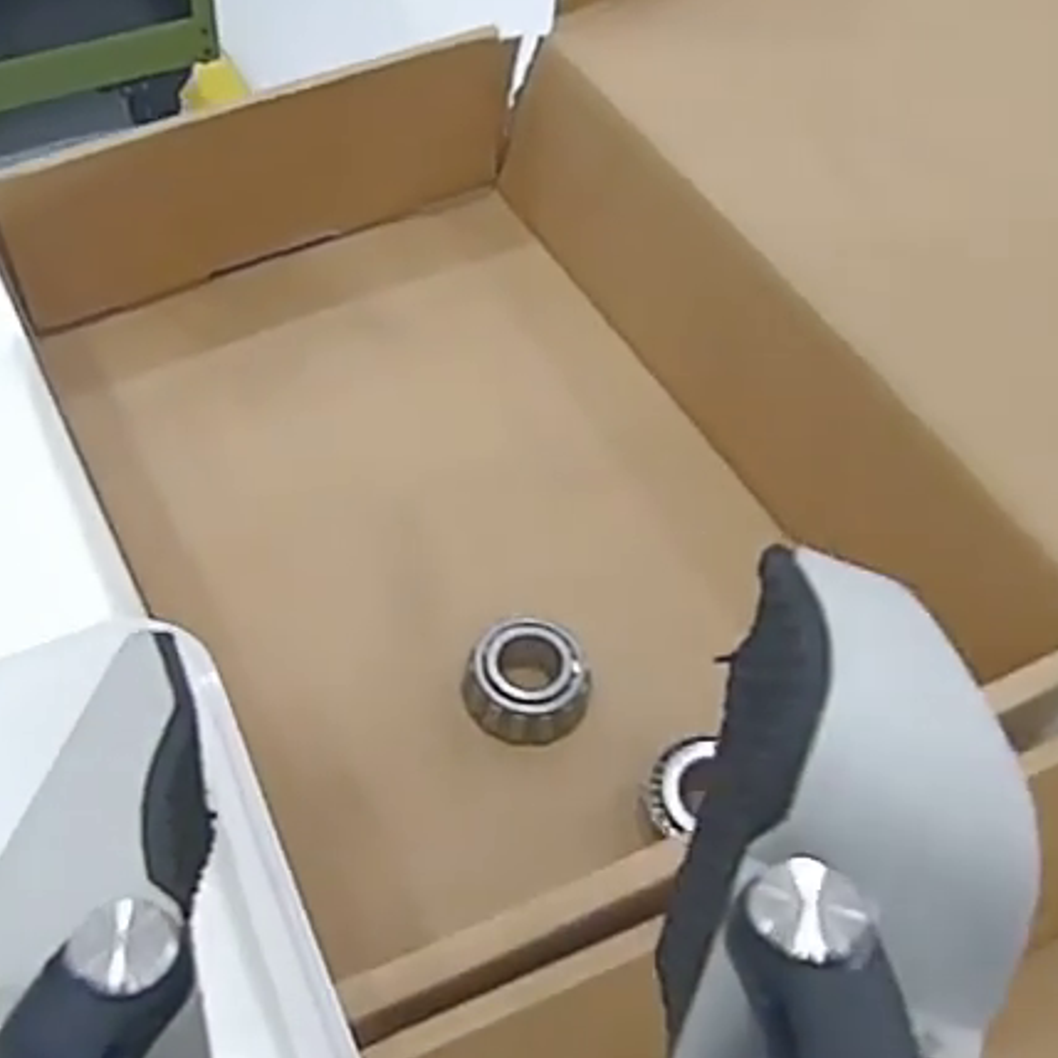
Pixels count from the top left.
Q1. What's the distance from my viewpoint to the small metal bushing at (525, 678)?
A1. Somewhere near 362 mm.

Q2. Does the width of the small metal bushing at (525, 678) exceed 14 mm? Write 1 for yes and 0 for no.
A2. 1

